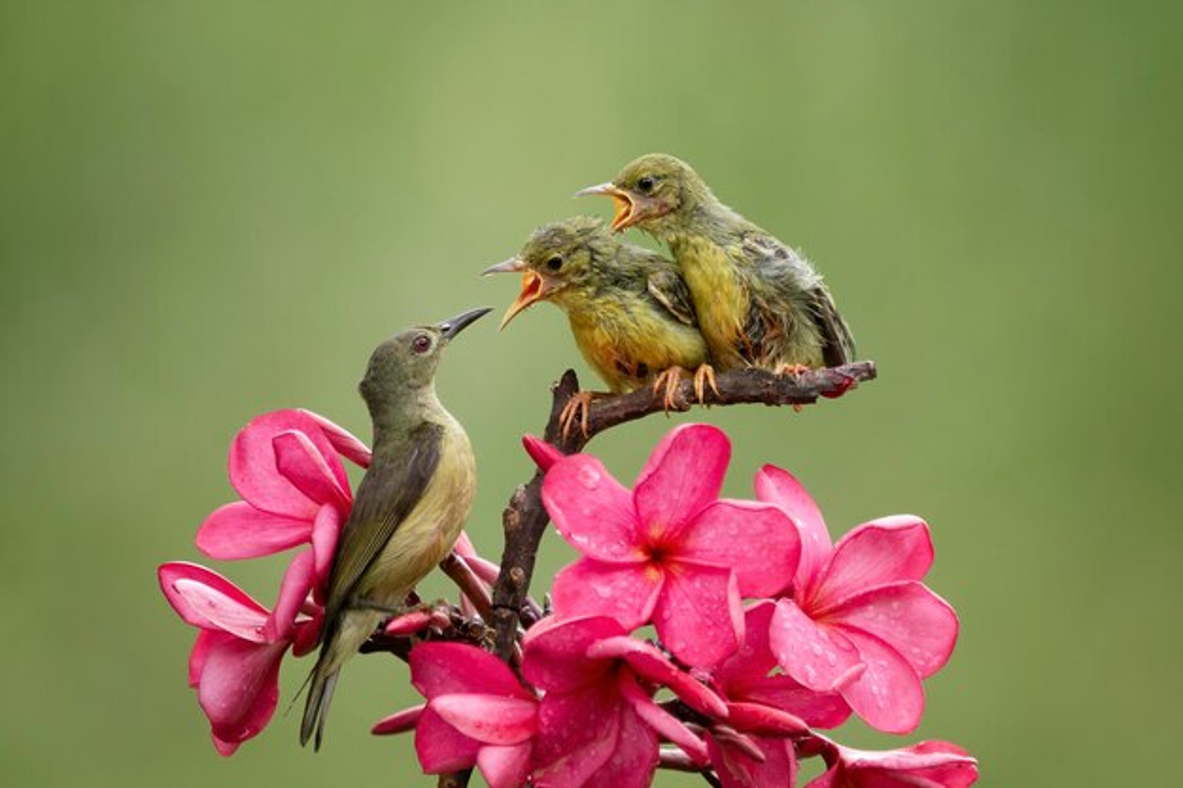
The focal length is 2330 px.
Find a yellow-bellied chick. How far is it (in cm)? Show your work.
Position in the image: (732, 271)
Endpoints: (626, 167), (836, 365)
Apparent size = sqrt((836 - 626)^2 + (365 - 167)^2) = 289 px
Physical size ≈ 8.2 cm
Distance = focal length * physical size / apparent size = 2330 * 8.2 / 289 = 66.1 cm
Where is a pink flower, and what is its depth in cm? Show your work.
Position in the image: (860, 611)
Endpoints: (770, 465), (913, 728)
Apparent size = sqrt((913 - 770)^2 + (728 - 465)^2) = 299 px
Physical size ≈ 6.3 cm
Distance = focal length * physical size / apparent size = 2330 * 6.3 / 299 = 49.1 cm
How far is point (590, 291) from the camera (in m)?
0.658
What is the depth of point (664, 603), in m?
0.467
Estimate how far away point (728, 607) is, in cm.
45.7
